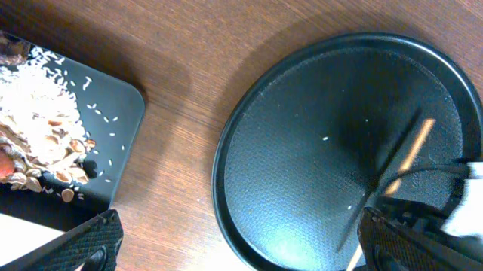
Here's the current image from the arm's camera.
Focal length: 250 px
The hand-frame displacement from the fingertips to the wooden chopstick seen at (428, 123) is 9.9 in to the right, 2.2 in down and 9.1 in forward.
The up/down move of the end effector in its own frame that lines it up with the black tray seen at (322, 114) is 1.5 in down.
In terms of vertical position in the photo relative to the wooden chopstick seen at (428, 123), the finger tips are further down.
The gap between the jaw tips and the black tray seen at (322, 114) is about 9.6 in.
